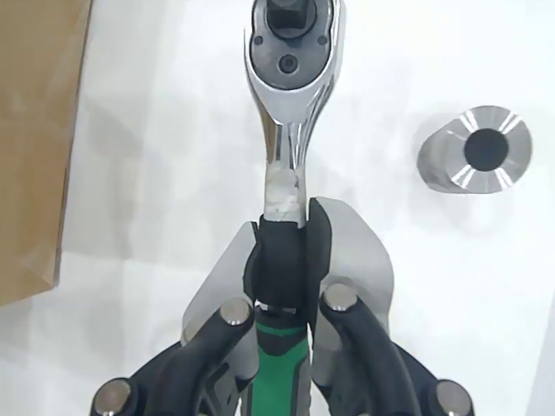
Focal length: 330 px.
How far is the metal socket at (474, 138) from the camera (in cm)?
15.0
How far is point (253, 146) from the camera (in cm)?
21.1
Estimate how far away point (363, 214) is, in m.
0.20
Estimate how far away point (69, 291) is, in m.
0.25
